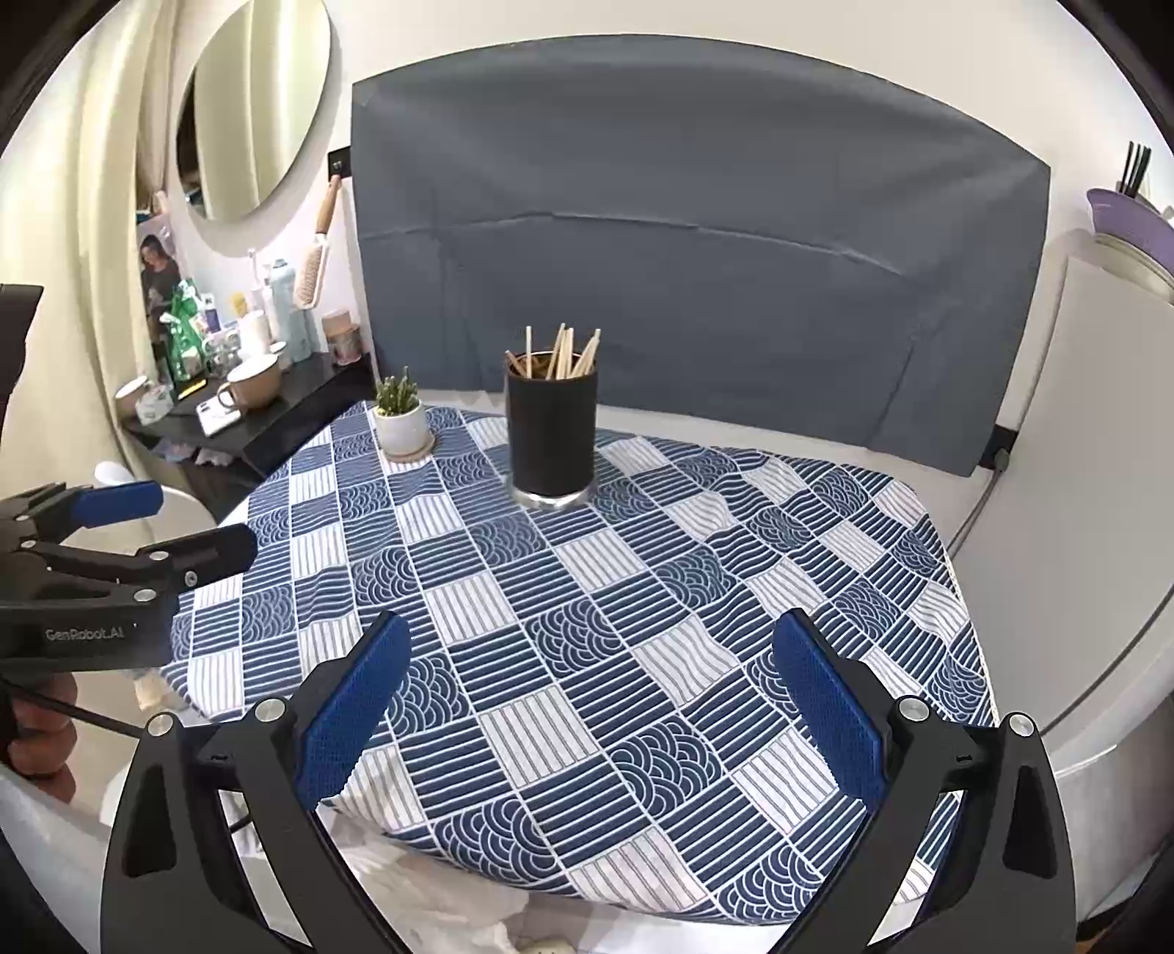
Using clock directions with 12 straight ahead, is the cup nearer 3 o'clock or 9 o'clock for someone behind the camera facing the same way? 9 o'clock.
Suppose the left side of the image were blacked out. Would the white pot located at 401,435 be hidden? Yes.
